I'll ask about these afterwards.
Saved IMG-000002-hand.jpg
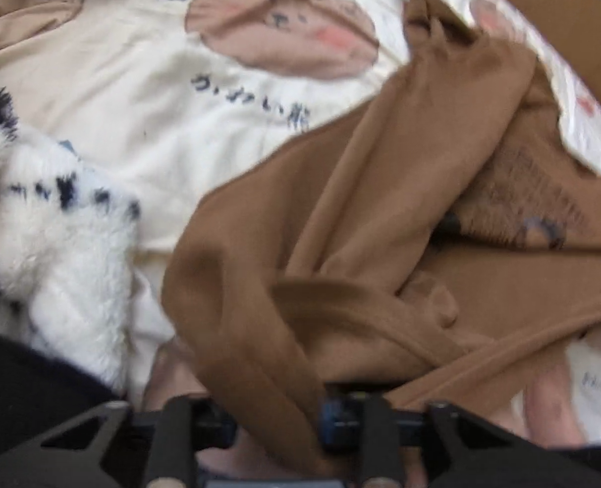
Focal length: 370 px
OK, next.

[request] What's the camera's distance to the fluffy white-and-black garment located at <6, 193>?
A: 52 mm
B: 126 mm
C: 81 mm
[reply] B
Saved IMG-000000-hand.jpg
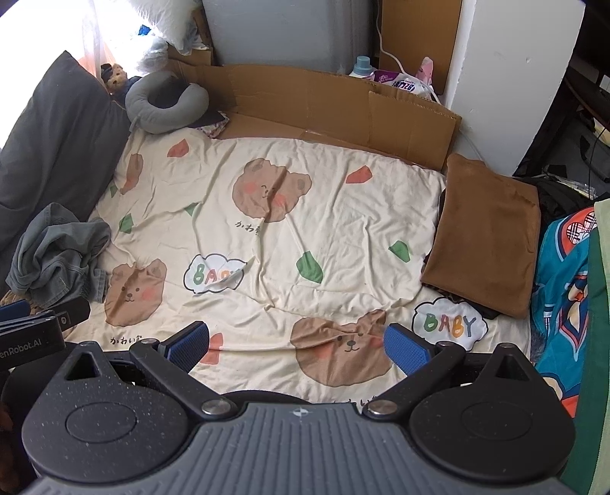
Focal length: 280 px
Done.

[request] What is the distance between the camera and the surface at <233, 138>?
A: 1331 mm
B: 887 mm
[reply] B
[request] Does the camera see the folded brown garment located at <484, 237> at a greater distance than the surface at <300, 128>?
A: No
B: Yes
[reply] A
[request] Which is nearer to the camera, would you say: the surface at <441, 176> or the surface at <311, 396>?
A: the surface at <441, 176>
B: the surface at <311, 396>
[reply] B
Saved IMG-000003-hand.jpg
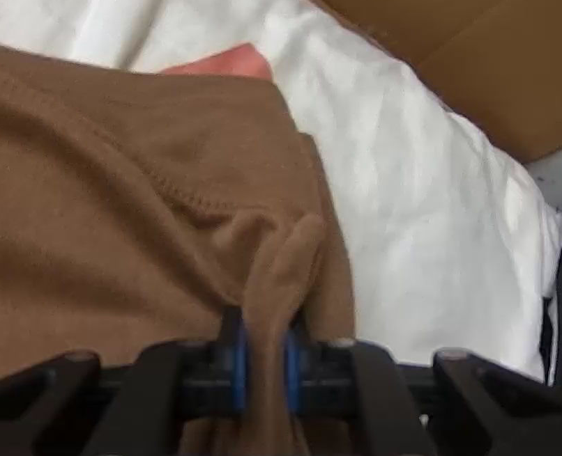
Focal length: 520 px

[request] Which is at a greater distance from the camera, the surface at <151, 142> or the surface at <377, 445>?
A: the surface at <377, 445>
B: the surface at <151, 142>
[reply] B
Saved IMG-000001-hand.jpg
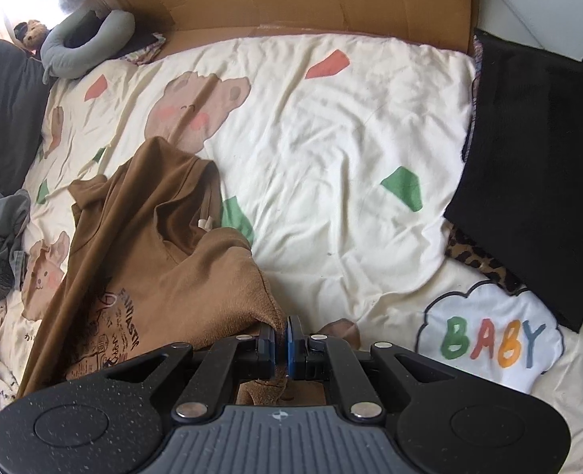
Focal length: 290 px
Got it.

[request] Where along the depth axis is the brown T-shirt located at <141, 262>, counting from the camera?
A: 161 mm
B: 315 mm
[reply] B
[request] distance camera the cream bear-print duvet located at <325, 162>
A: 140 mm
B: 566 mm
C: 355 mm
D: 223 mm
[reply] C
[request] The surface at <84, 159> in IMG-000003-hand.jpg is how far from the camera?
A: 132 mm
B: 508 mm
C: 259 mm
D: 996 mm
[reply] A
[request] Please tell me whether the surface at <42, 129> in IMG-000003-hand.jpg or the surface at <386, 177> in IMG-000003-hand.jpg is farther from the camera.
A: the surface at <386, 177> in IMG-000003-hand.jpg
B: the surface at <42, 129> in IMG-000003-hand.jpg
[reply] A
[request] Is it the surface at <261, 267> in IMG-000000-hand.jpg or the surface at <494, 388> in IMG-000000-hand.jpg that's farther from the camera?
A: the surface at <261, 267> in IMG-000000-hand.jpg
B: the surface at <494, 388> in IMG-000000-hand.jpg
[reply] A
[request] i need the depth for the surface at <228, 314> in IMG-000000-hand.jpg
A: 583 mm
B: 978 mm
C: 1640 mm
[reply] A
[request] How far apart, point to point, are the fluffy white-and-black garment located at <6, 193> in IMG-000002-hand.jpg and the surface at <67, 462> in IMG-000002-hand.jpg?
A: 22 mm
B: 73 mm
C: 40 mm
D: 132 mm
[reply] D
